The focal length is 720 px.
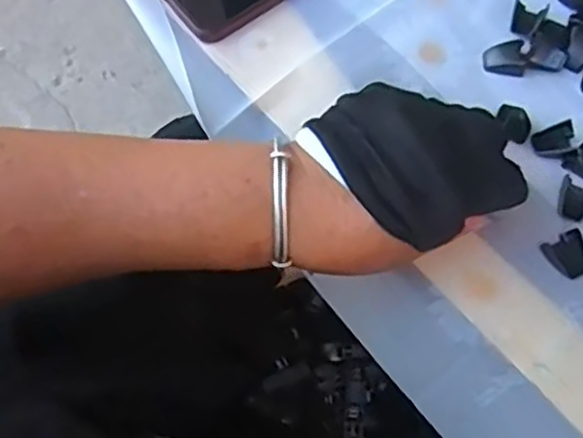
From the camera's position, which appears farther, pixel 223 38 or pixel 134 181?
pixel 223 38

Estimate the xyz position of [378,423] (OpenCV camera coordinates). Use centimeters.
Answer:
(6.6, 15.5, 54.3)

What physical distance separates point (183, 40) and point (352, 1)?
4.04 inches

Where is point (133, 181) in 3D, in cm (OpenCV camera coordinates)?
(-6.8, -1.6, 31.1)

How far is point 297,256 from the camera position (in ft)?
1.057

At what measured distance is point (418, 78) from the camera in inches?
15.85

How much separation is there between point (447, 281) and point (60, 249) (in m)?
0.187

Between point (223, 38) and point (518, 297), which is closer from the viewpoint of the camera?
point (518, 297)

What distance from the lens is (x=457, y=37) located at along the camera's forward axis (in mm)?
416

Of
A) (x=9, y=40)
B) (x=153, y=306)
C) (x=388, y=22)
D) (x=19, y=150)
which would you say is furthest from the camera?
(x=9, y=40)

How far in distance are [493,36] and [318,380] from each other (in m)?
0.284

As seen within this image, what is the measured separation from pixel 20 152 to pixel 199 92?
0.432 feet

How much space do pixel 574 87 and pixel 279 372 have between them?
29.3 centimetres

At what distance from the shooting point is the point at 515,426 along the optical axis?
0.350 metres

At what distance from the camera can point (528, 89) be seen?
15.89 inches

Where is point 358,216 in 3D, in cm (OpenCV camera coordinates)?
(2.9, -0.1, 31.3)

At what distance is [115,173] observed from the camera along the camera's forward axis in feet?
1.022

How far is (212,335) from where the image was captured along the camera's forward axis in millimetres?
508

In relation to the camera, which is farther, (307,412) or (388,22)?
(307,412)

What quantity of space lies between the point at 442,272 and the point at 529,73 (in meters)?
0.132

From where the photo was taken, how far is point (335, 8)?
42.5 cm

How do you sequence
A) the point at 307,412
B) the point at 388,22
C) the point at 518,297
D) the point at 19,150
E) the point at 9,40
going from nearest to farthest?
the point at 19,150
the point at 518,297
the point at 388,22
the point at 307,412
the point at 9,40

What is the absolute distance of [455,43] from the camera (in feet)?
1.361
